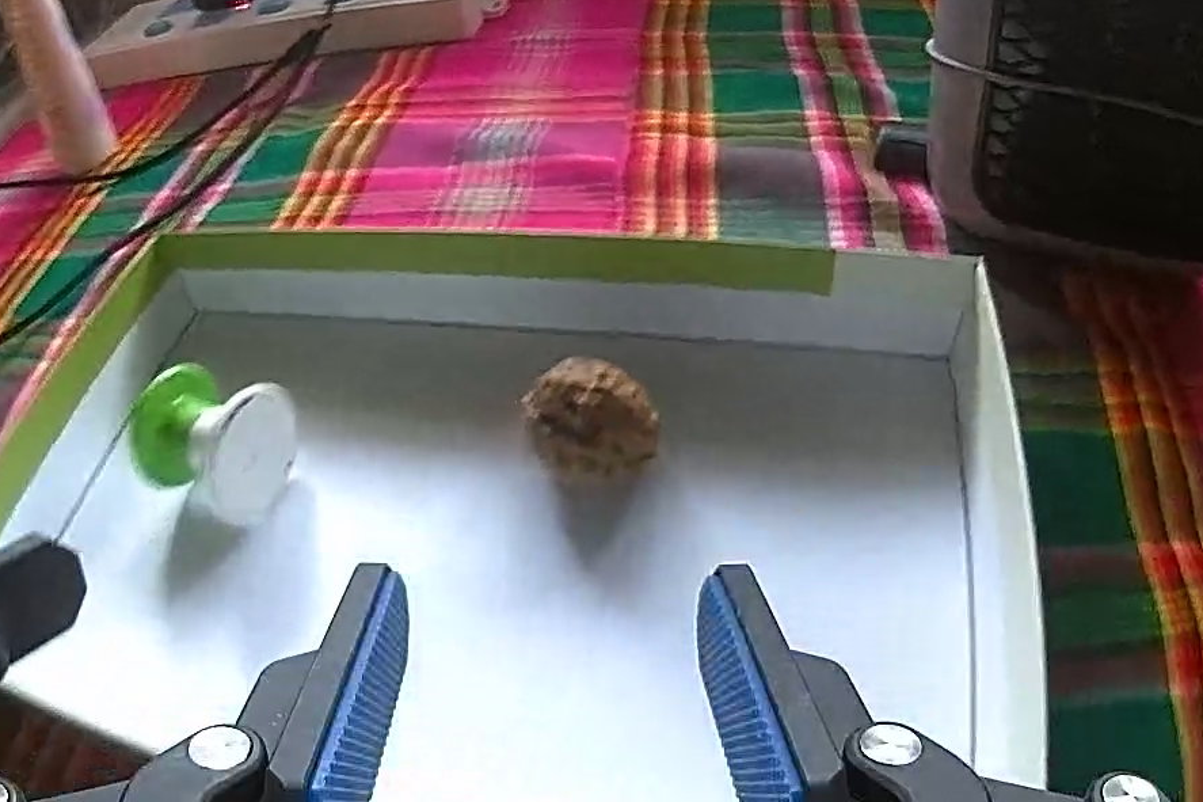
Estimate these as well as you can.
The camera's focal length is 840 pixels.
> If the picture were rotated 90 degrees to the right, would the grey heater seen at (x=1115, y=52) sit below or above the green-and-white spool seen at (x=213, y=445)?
below
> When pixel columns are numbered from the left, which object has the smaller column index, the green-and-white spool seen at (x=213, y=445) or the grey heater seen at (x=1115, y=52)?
the green-and-white spool
